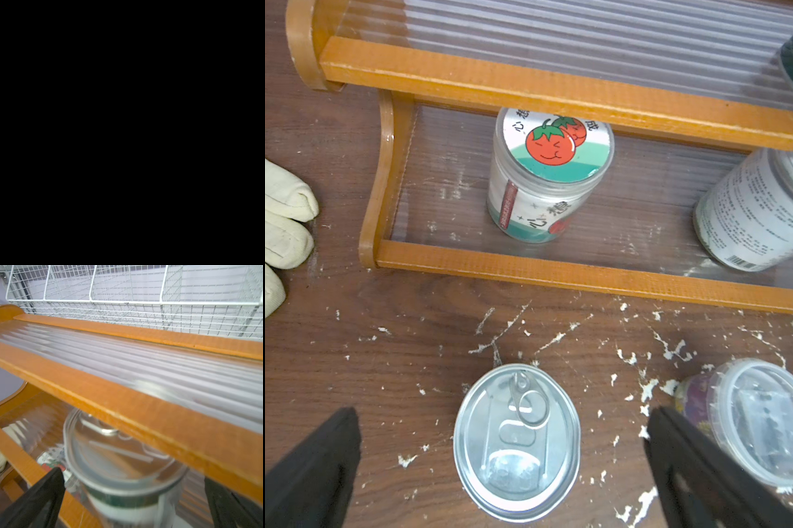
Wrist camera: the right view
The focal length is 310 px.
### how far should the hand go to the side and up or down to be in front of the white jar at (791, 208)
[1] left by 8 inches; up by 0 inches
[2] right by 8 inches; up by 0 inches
[2]

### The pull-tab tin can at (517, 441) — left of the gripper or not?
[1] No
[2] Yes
[1]

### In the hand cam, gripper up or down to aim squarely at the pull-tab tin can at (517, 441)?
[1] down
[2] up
[1]

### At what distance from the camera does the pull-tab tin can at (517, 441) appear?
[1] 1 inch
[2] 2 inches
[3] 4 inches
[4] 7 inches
[4]

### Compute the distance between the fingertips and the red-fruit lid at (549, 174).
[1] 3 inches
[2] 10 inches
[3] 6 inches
[3]

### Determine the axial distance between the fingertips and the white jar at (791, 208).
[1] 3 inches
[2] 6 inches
[2]

